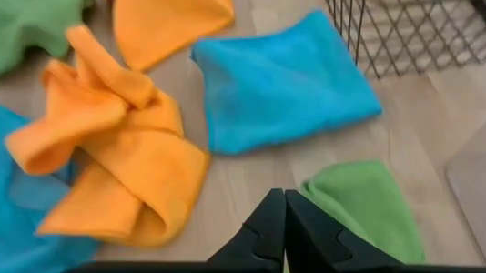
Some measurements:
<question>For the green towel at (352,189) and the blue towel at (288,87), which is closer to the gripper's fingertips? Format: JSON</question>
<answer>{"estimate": "green towel"}</answer>
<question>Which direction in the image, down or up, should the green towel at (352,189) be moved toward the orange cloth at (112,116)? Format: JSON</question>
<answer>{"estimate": "up"}</answer>
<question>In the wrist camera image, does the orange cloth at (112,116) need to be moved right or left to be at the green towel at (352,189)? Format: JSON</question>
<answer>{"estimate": "right"}</answer>
